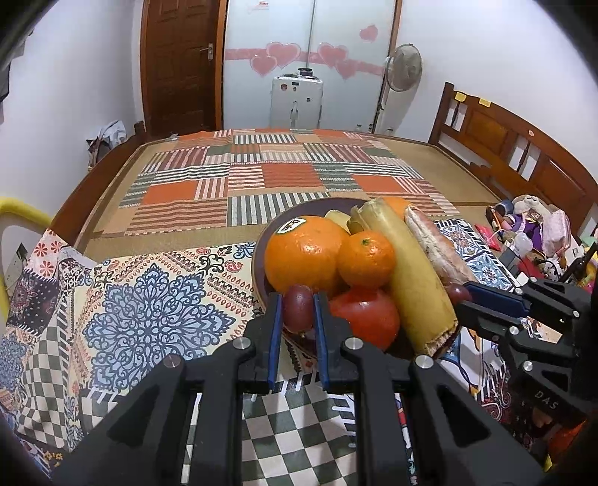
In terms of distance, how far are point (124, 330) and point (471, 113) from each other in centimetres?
174.9

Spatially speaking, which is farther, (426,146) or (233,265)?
(426,146)

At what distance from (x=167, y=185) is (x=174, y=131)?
80.27 inches

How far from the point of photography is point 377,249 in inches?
4.57

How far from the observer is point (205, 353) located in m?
0.14

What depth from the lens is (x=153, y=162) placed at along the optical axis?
0.76 metres

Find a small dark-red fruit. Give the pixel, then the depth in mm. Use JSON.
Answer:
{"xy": [298, 309], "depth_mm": 112}

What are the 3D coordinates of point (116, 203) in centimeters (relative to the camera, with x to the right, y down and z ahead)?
(-58.2, -12.0, 55.3)

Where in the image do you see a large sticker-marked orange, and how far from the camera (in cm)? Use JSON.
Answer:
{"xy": [305, 252], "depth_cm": 14.0}

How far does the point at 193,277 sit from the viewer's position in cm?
19.3

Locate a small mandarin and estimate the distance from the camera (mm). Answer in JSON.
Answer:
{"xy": [366, 258], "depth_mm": 115}

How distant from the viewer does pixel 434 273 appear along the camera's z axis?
128 millimetres

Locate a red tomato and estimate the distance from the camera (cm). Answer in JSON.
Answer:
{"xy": [368, 316], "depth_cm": 11.7}

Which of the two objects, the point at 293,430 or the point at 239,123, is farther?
the point at 239,123

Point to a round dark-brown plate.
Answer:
[261, 247]

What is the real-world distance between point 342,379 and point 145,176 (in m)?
0.89

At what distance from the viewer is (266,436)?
0.340 feet

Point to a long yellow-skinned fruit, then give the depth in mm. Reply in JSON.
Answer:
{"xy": [407, 277], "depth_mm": 126}

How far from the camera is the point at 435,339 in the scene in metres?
0.11

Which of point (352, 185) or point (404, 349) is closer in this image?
point (404, 349)

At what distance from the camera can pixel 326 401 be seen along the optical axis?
12.5 cm

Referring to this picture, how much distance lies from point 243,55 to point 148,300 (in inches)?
77.68

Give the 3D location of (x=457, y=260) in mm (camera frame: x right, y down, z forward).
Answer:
(120, 15, 145)
